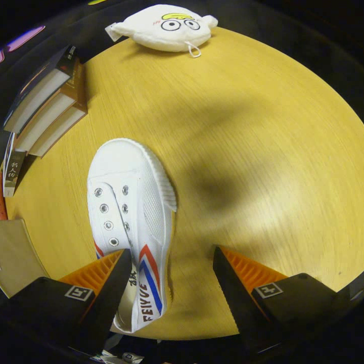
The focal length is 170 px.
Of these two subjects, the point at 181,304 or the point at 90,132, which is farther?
the point at 90,132

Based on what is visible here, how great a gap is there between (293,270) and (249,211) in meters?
0.094

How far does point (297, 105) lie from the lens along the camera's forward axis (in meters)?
0.135

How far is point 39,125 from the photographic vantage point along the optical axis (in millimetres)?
198

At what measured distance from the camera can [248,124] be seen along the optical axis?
0.500 ft

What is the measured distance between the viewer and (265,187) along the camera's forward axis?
14.2cm

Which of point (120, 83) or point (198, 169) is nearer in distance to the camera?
point (198, 169)

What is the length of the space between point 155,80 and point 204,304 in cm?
34.7

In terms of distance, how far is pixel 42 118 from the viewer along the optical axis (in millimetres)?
189

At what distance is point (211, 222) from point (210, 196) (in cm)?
2.9

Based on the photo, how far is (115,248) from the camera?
0.475 ft

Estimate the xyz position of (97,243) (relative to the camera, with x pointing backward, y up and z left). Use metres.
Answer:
(-0.150, -0.076, 0.091)

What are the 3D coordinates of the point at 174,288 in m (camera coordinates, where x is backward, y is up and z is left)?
(-0.155, -0.142, 0.007)

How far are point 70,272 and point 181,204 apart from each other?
27.6 cm

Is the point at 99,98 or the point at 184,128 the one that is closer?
the point at 184,128

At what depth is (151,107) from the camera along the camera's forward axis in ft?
0.630

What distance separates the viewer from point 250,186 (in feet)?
0.480
